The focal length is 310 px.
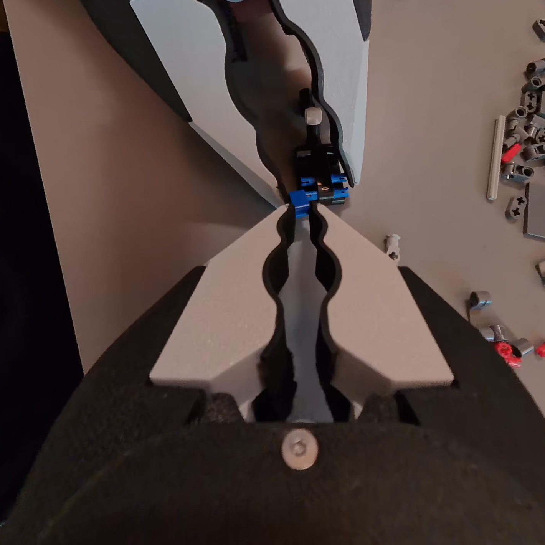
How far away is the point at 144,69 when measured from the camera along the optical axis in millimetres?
110

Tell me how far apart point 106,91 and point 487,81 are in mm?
231

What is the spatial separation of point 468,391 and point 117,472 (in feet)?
0.206

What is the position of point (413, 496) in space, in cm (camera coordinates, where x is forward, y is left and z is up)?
(4.7, -2.1, -3.2)

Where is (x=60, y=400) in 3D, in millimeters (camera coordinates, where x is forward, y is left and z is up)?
(266, 156, -91)

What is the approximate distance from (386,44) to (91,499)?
238 mm

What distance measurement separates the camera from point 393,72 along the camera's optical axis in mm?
172

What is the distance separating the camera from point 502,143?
16.2 centimetres

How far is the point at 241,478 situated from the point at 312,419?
0.113m

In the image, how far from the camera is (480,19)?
17.4 centimetres

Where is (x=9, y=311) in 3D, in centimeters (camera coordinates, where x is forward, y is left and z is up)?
(22.1, 16.4, -2.1)

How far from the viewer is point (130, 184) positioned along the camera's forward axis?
16.7 cm

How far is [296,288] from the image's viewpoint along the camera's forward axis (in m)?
0.161

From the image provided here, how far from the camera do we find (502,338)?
0.147 m

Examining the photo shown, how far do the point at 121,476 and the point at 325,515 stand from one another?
0.100ft

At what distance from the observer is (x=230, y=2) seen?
0.134m

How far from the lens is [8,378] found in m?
0.224
